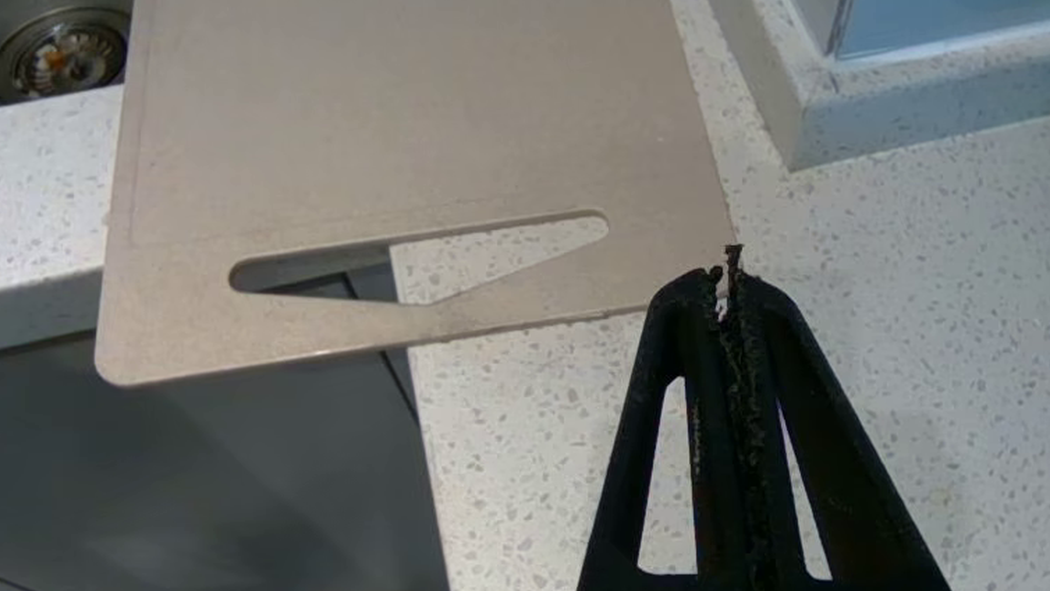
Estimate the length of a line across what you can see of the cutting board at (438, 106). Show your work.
True size ~ 24.5 cm
Opposite edges: (124, 106), (696, 106)
Apparent size = 696 - 124 = 572 px
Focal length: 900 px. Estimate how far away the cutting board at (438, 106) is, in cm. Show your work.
Distance from the camera = focal length * true size / apparent size = 900 * 24.5 / 572 = 38.5 cm
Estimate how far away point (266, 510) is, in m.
0.65
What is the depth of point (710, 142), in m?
0.38
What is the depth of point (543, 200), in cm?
36.3
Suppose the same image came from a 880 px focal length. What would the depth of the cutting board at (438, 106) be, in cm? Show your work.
Distance from the camera = focal length * true size / apparent size = 880 * 24.5 / 572 = 37.7 cm
